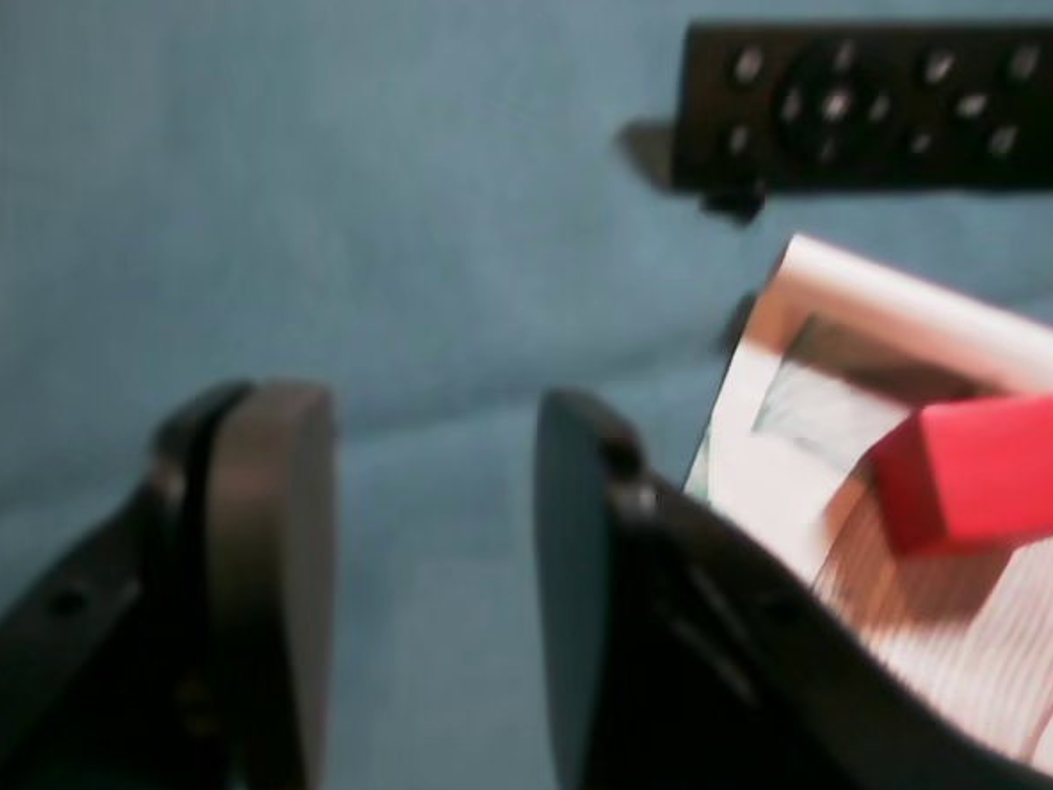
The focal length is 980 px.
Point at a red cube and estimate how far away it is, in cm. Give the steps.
Pixel: (980, 479)
Edges: (964, 400), (991, 549)
Size in the image = √((991 - 964)² + (549 - 400)²) = 151 px
Real size ≈ 3.3 cm
Distance = focal length × real size / size in the image = 980 × 3.3 / 151 = 21.4 cm
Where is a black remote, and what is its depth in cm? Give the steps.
Pixel: (829, 105)
Edges: (991, 24), (991, 189)
Size in the image = 189 - 24 = 165 px
Real size ≈ 3.9 cm
Distance = focal length × real size / size in the image = 980 × 3.9 / 165 = 23.2 cm
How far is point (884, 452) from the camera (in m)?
0.231
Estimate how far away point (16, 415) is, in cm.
25.0
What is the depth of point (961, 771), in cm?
6.2
